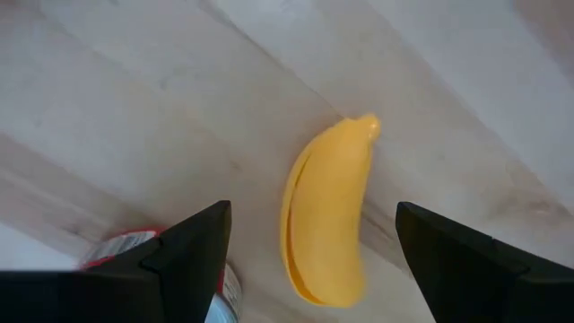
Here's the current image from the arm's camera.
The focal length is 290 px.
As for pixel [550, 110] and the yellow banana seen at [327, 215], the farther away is pixel [550, 110].
